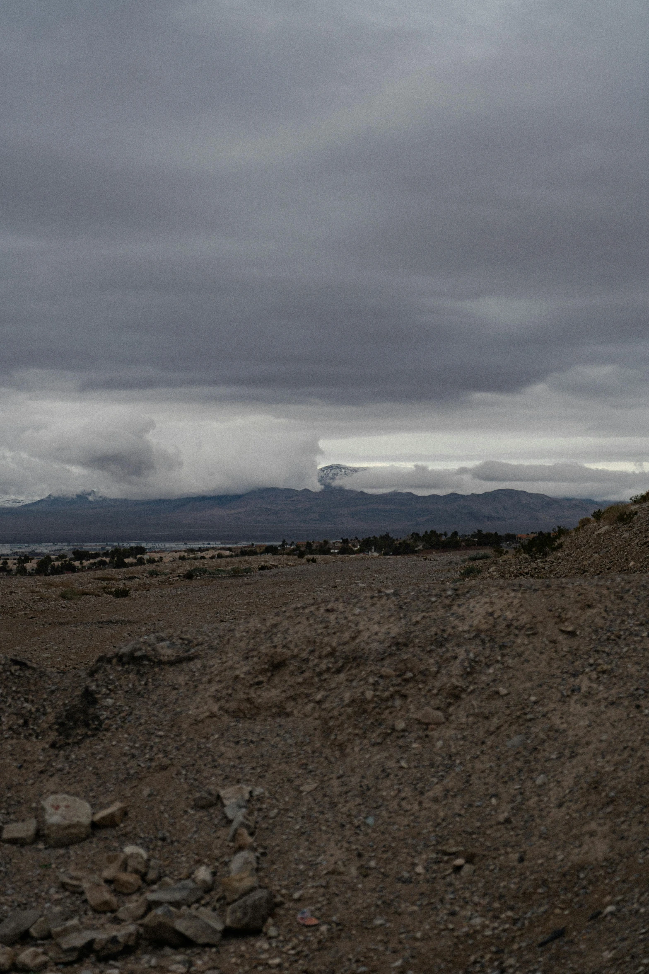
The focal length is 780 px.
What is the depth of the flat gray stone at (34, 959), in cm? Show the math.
Edge pixels: (15, 960), (49, 960)
Real size ≈ 33.6 cm
Apparent size = 49 - 15 = 34 px
Depth = focal length * real size / apparent size = 780 * 33.6 / 34 = 770.8 cm
